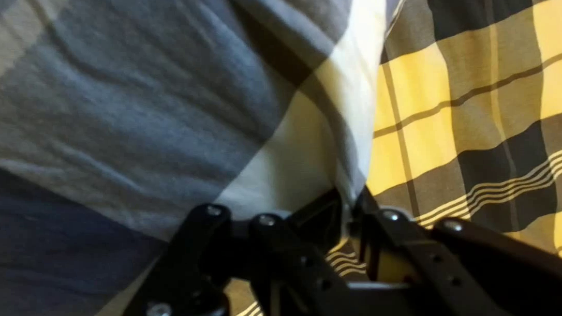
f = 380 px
[request] Do you think point (346, 287) or point (502, 183) is closer to the camera? Answer in a sentence.
[reply] Point (346, 287) is closer to the camera.
[request] What depth does the camera see point (457, 290) at? In millimetres, please. Answer in a sentence.
[reply] The camera is 85 millimetres from point (457, 290).
[request] How far apart, point to point, are point (485, 49) and point (353, 168)? In millimetres, please. Tell me briefly.
[reply] Around 430 millimetres.
[request] Given point (344, 219) and point (485, 49), return the one closer to the camera. Tell me briefly.
[reply] Point (344, 219), I think.
